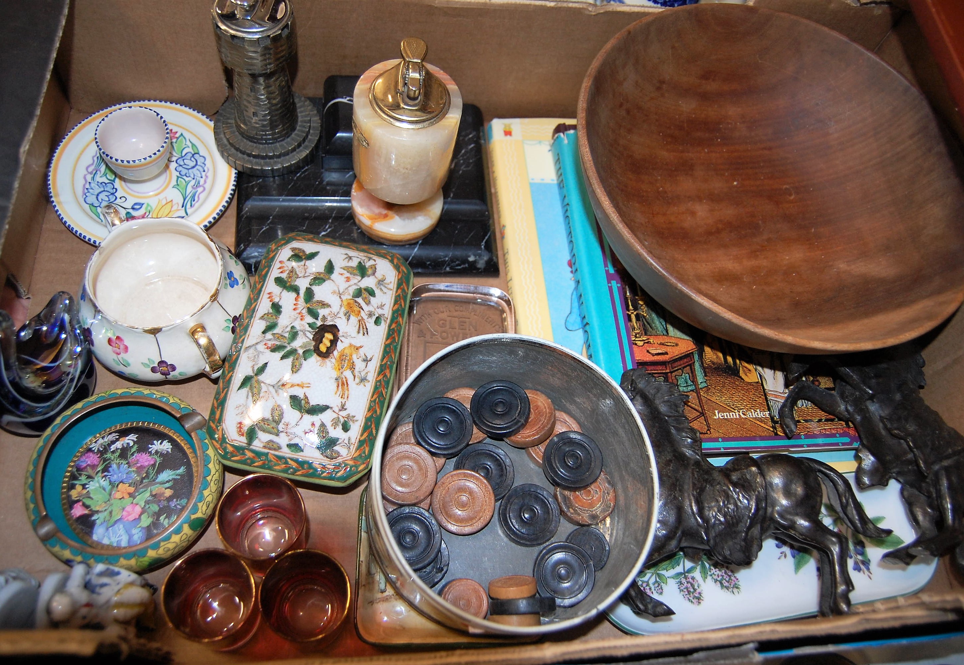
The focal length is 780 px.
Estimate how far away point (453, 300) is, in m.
0.477
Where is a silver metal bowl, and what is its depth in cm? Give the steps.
Location: (489, 542)
Edge pixels: (489, 632), (558, 345)
Apparent size = sqrt((558 - 489)^2 + (632 - 345)^2) = 295 px
Actual size ≈ 14.0 cm
Distance from the camera = focal length * actual size / apparent size = 780 * 14.0 / 295 = 37.0 cm
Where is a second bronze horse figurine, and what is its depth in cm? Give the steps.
Location: (738, 500)
Edge pixels: (621, 384), (846, 562)
Apparent size = sqrt((846 - 621)^2 + (562 - 384)^2) = 287 px
Actual size ≈ 14.1 cm
Distance from the camera = focal length * actual size / apparent size = 780 * 14.1 / 287 = 38.3 cm
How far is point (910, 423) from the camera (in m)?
0.417
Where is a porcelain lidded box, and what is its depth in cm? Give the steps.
Location: (312, 361)
Edge pixels: (276, 473), (351, 245)
Apparent size = sqrt((351 - 276)^2 + (473 - 245)^2) = 240 px
Actual size ≈ 12.0 cm
Distance from the camera = focal length * actual size / apparent size = 780 * 12.0 / 240 = 39.0 cm
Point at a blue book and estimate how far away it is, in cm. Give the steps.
Location: (591, 263)
Edge pixels: (560, 124), (618, 381)
Apparent size = sqrt((618 - 560)^2 + (381 - 124)^2) = 263 px
Actual size ≈ 15.5 cm
Distance from the camera = focal length * actual size / apparent size = 780 * 15.5 / 263 = 46.0 cm
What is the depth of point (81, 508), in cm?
38.6
